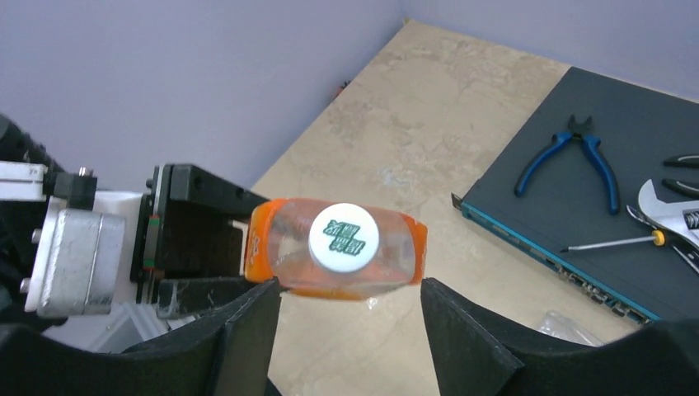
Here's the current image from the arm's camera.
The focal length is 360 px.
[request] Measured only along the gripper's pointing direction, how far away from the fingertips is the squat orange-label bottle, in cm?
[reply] Something like 1.4 cm.
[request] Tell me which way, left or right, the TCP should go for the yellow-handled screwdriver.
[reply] Should be right.
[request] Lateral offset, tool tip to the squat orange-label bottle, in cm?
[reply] It's 0.3 cm left.
